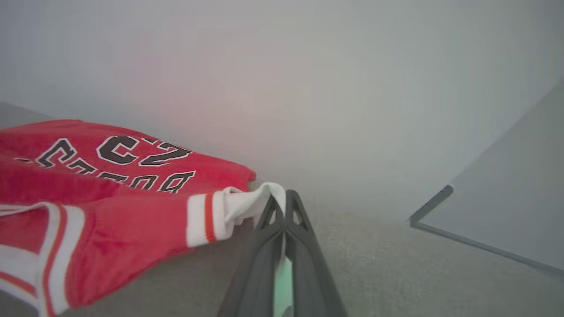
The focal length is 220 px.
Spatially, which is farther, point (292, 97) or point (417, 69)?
point (292, 97)

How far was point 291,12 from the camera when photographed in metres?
0.27

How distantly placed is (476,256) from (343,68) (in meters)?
0.30

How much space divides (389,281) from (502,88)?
290mm

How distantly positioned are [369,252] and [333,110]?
8.45 inches

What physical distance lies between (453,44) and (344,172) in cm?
25.7

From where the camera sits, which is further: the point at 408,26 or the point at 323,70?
the point at 323,70

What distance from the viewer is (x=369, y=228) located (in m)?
0.26

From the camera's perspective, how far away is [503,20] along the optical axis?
0.23 meters

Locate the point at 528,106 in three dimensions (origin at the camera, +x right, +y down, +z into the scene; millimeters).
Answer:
(342, -72, 287)

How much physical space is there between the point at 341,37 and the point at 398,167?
0.26m

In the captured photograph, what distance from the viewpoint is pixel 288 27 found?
28.6 cm

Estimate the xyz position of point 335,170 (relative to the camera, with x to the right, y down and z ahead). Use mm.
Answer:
(107, 24, 434)

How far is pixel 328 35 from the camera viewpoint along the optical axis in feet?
0.93

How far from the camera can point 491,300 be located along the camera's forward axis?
22.7 cm

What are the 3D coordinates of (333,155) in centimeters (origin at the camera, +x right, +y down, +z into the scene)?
(9.8, -0.5, 41.4)

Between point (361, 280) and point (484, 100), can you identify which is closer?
point (361, 280)

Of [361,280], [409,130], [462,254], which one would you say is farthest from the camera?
[409,130]

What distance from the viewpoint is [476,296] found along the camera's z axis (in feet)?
0.74

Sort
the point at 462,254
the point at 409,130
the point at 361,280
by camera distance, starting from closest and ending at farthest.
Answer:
1. the point at 361,280
2. the point at 462,254
3. the point at 409,130

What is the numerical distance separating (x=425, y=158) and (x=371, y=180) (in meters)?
0.10

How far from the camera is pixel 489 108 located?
11.77 inches

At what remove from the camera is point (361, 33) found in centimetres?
27.4
